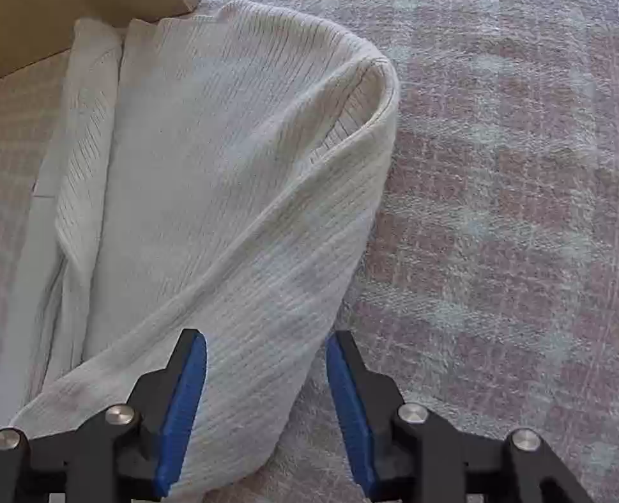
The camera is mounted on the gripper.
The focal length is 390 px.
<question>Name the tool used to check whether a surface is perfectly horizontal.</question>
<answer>A spirit level</answer>
<question>The spot at pixel 519,163 is less than 30 cm from camera, true? (yes/no)</question>
<answer>Yes</answer>
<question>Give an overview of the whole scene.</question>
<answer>A pale, ribbed knit garment lies folded over itself on a plaid fabric surface with muted pinkish and greyish tones. Two black gripper fingers with blue pads reach in from the bottom edge, and part of a brown object shows in the top left corner.</answer>
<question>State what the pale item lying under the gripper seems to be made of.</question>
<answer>It seems to be made of ribbed knit fabric.</answer>
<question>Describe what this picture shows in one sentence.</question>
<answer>A black gripper with blue pads is positioned over a pale ribbed knit garment lying on a plaid cloth.</answer>
<question>What's the z-distance of the spot at pixel 542,372 from the camera, in cm? Round it. Number only.</question>
<answer>14</answer>
<question>Is the spot at pixel 466,165 in front of the spot at pixel 275,77, as seen from the camera? (yes/no)</question>
<answer>Yes</answer>
<question>Looking at this photo, would you say the spot at pixel 172,59 is nearer to the camera than the sweater @ 225,169? (yes/no)</question>
<answer>No</answer>
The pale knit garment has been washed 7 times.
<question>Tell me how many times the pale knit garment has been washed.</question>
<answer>It has been washed 7 times.</answer>
